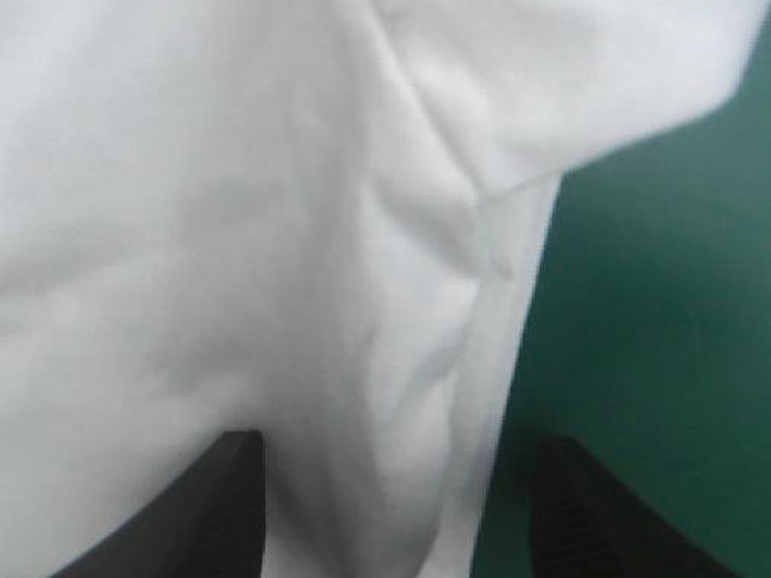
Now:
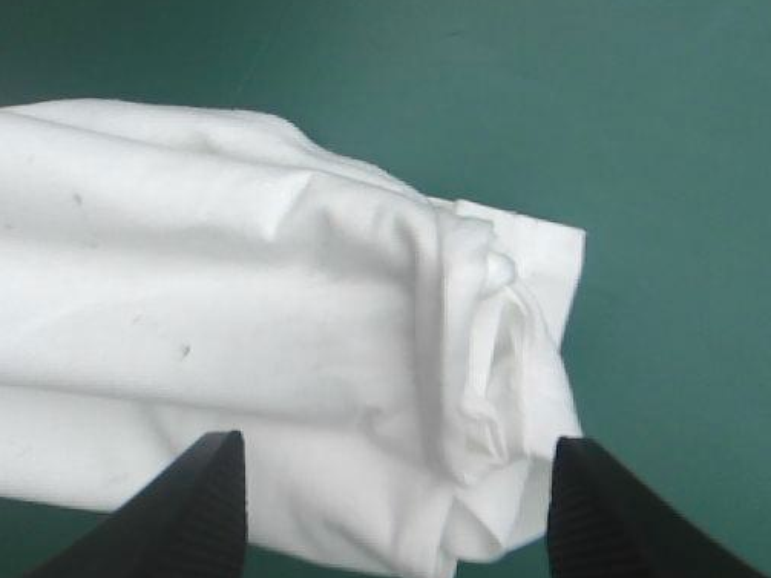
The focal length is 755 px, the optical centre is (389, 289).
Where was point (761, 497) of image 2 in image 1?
out of view
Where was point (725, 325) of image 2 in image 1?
out of view
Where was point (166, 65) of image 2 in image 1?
out of view
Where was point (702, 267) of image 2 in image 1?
out of view
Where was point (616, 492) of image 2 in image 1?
on the gripper
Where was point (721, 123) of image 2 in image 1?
out of view
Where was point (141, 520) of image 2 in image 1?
on the gripper
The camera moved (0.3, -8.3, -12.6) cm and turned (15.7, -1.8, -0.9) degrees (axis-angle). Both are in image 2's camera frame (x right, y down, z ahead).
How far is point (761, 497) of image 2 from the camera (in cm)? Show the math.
In image 1: out of view, so can't triangulate
Estimated depth ≈ 22.6 cm
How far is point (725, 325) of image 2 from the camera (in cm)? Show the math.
In image 1: out of view, so can't triangulate
Estimated depth ≈ 21.9 cm
